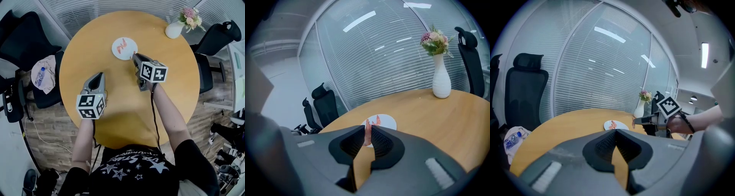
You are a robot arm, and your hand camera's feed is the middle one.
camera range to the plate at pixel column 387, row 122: 20.4 centimeters.
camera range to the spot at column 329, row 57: 54.3 centimeters.
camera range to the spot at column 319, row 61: 59.7 centimeters.
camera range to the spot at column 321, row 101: 69.6 centimeters.
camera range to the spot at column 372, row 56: 41.8 centimeters.
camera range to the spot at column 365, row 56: 43.6 centimeters.
